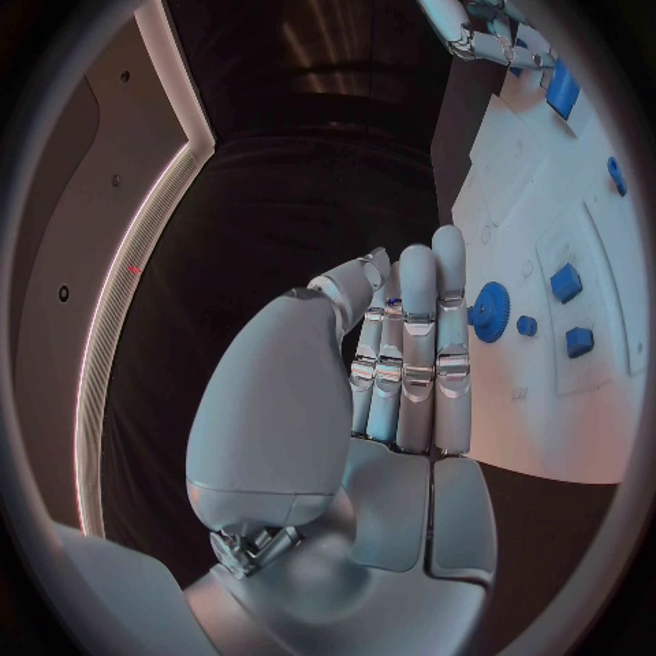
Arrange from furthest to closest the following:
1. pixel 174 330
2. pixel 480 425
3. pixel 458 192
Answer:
pixel 174 330 → pixel 458 192 → pixel 480 425

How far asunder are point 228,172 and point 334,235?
3.118 feet

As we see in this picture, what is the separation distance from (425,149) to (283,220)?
107.9cm

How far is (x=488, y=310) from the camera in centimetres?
16.6

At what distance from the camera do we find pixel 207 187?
989 mm

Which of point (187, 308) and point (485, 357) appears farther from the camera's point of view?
point (187, 308)

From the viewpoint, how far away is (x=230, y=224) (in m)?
0.822

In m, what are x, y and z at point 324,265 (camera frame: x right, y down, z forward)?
(-0.021, -0.189, 0.692)

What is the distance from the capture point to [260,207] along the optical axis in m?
0.831

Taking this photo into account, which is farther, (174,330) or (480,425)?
(174,330)

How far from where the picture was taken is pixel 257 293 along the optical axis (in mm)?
683

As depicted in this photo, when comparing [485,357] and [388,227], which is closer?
[485,357]

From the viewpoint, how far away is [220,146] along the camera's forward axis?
1188 mm

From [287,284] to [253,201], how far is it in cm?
51.2

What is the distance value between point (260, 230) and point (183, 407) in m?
0.709

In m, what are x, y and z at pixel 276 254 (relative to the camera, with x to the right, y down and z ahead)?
(-0.221, -0.241, 0.726)

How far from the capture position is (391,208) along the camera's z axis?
765 millimetres

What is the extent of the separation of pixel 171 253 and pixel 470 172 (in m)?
1.356

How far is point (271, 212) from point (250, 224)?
0.111 metres

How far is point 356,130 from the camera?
40.36 inches

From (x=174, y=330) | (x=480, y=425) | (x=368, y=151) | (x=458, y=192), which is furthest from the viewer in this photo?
(x=368, y=151)

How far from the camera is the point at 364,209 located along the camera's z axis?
76.8 centimetres

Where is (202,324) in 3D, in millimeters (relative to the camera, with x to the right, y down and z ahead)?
(-537, -9, 670)
